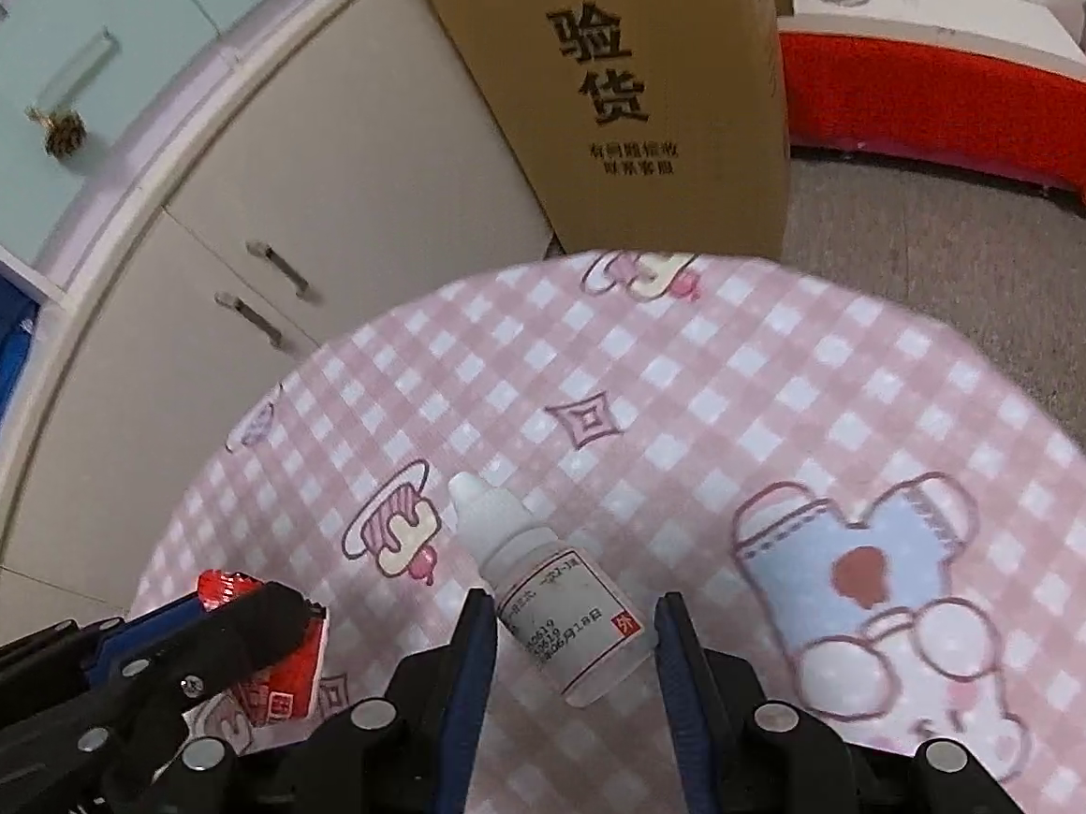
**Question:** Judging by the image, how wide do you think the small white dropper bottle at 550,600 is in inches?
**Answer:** 0.8 in

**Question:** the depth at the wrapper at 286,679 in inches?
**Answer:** 5.1 in

